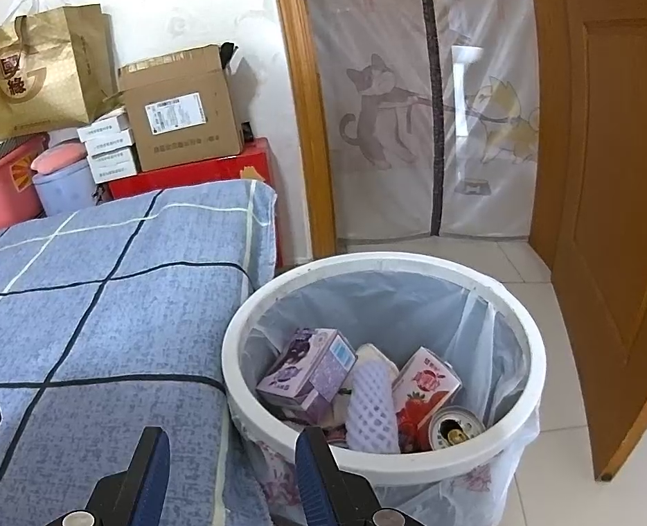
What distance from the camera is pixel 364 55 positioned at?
125.4 cm

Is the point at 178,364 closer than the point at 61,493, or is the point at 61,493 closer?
the point at 61,493

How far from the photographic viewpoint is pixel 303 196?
3.923 ft

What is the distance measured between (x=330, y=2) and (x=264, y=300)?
1.175 meters

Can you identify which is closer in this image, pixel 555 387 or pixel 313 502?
pixel 313 502

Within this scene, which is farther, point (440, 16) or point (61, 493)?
point (440, 16)

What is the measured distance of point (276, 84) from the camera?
1.041 meters

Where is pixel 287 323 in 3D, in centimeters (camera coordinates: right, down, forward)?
(-3.3, 5.4, 38.1)

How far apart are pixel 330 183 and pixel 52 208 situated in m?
0.752

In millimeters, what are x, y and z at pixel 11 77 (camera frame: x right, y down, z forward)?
(-670, -470, 723)

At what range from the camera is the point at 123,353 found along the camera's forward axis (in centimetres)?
30.1

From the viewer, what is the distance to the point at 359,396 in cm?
31.1

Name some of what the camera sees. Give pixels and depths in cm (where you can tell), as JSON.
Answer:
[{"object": "strawberry carton", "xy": [427, 385], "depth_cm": 35.7}, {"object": "can", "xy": [458, 428], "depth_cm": 27.8}, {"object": "purple carton", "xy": [305, 368], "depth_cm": 33.0}, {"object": "trash bin", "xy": [382, 461], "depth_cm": 21.1}, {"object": "foam net sleeve", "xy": [371, 406]}]

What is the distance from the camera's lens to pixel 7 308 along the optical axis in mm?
383

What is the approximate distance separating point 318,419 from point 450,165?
4.257ft

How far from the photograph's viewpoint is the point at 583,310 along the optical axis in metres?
0.980

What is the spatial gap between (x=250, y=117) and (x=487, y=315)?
90.2 centimetres

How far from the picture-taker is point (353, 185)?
4.865 ft
